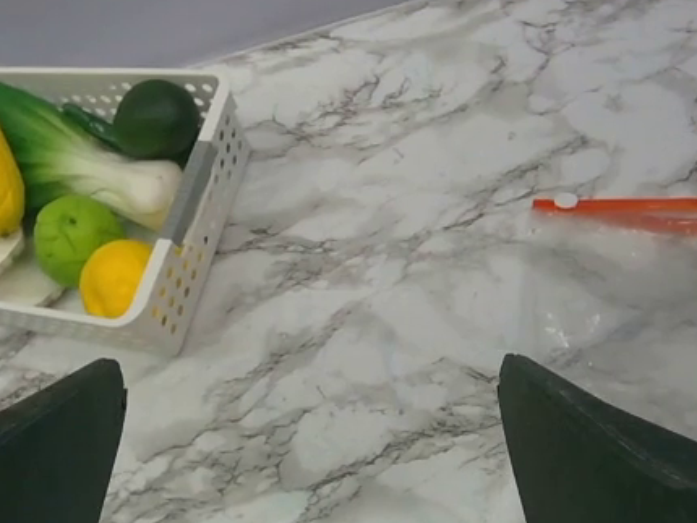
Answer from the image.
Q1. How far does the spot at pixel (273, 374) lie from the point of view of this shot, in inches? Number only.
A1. 17.5

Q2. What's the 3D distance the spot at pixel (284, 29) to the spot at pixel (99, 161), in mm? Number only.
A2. 218

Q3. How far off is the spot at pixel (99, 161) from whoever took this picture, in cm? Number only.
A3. 50.4

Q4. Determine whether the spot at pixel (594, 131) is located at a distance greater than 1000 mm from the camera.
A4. No

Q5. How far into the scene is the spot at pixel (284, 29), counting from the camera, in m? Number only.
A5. 0.602

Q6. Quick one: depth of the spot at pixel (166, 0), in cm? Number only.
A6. 56.0

